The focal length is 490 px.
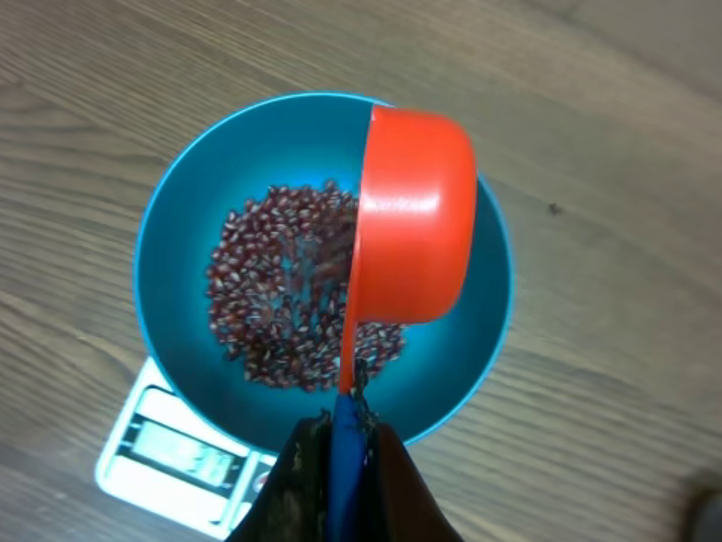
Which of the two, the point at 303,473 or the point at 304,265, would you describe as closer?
the point at 303,473

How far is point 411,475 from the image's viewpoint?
71 mm

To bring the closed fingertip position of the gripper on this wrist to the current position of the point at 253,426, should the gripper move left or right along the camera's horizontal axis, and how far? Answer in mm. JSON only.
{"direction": "left", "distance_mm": 46}

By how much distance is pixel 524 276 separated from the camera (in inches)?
13.31

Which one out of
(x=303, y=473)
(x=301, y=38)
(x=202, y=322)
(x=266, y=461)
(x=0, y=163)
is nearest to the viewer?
(x=303, y=473)

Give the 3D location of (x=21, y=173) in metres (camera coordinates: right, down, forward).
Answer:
(-0.216, -0.062, 0.307)

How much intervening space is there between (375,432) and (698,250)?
37.6 centimetres

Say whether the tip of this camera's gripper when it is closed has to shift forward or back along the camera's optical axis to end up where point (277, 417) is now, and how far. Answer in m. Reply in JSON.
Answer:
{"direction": "forward", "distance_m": 0.140}

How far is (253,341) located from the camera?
0.26 m

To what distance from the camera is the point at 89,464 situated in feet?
0.91

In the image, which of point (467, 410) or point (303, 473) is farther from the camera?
point (467, 410)

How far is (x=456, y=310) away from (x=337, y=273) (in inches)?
2.64

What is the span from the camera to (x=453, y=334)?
0.841ft

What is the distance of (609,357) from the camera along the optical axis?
1.094ft

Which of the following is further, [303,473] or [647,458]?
[647,458]

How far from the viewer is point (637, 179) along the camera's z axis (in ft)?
1.21

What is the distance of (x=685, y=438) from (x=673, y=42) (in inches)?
12.32

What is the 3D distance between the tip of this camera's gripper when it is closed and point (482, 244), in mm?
168

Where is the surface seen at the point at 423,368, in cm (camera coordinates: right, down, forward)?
(3.3, 5.1, 25.9)

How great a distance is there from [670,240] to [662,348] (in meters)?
0.08

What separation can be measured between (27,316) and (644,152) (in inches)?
17.47

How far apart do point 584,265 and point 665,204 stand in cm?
8.9

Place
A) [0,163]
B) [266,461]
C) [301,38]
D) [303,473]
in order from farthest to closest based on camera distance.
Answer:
[301,38], [0,163], [266,461], [303,473]

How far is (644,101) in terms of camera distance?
0.39 meters

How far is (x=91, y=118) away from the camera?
1.056 ft

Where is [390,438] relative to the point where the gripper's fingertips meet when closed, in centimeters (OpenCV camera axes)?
(0.5, -0.6, -1.3)

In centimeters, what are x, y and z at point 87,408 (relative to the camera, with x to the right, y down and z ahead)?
(-15.9, 8.0, 28.2)
